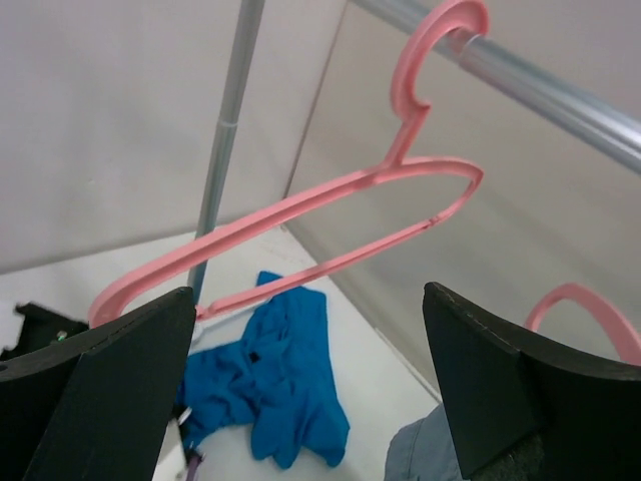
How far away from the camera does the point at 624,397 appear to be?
0.165 feet

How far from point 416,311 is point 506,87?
2.100 ft

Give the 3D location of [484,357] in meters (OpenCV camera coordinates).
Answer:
(0.039, 0.027, 0.094)

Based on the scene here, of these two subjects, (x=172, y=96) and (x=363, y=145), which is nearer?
(x=172, y=96)

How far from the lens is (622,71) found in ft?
1.560

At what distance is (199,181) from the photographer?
82.2cm

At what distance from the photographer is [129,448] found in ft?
0.323

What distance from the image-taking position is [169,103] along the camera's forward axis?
25.95 inches

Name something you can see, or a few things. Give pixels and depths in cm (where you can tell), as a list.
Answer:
- grey trouser leg (426, 456): 34.7 cm
- hanger (300, 210)
- t-shirt (270, 391): 61.1 cm

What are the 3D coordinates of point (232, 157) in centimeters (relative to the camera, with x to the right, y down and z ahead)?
(-18.8, -17.9, 82.9)

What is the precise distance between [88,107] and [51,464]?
64.2 centimetres

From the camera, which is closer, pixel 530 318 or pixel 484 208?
pixel 530 318

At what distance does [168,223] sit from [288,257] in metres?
0.276

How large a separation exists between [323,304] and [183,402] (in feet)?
1.104

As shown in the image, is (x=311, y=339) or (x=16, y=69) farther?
(x=311, y=339)

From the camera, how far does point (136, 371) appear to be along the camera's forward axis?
4.03 inches

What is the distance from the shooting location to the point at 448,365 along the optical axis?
120 mm

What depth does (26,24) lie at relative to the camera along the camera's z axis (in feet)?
1.564
